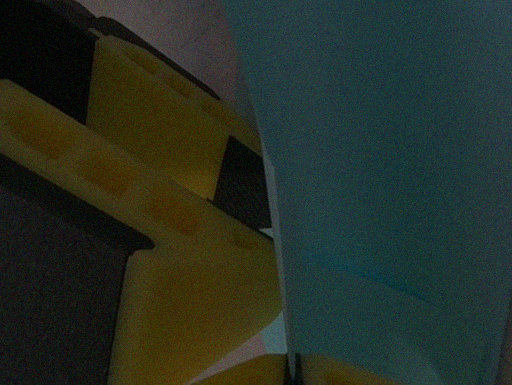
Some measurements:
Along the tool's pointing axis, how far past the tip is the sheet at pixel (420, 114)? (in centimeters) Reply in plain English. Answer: 2.9 centimetres or so.
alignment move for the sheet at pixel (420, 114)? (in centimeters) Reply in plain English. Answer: 2.5 centimetres right and 4.2 centimetres up to line up with the sheet at pixel (420, 114).
